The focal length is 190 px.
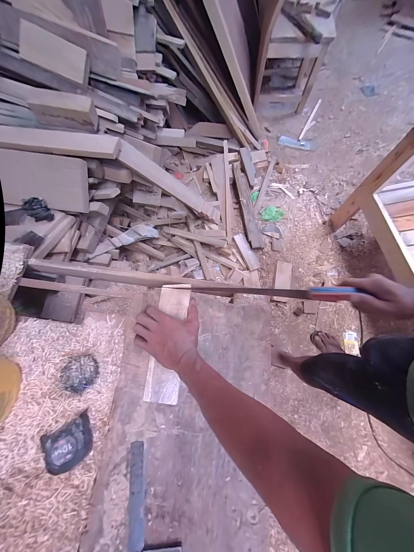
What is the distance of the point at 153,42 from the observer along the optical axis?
2.750 feet

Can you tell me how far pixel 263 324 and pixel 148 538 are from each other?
463mm

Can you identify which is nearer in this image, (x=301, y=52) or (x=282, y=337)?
(x=282, y=337)

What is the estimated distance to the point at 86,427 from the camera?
399 mm

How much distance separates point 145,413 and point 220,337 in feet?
0.762

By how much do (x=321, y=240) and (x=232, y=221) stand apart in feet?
2.140

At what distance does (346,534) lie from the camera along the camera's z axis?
0.124m

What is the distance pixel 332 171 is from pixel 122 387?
6.704 ft

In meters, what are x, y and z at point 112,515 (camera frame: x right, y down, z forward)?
(-0.182, 0.461, 0.358)

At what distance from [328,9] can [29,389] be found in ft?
9.537

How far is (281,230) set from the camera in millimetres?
1292

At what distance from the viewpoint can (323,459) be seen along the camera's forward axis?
0.612ft

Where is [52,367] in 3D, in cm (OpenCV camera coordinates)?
(-37.6, 22.2, 45.2)

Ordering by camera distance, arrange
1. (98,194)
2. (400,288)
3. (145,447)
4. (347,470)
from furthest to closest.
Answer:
(98,194) → (145,447) → (400,288) → (347,470)

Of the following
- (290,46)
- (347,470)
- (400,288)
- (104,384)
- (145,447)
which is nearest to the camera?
(347,470)

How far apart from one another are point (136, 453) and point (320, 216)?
5.335 ft

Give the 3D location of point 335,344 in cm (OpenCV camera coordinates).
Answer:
(76.8, 40.9, 110.7)

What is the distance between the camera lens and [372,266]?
1255 millimetres

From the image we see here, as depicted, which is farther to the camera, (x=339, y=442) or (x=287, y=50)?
(x=287, y=50)

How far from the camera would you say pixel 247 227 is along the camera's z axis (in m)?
1.205

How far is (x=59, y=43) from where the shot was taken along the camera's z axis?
69.0 cm

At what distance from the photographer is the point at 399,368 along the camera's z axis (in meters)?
0.473

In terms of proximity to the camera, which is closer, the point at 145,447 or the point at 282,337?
the point at 145,447
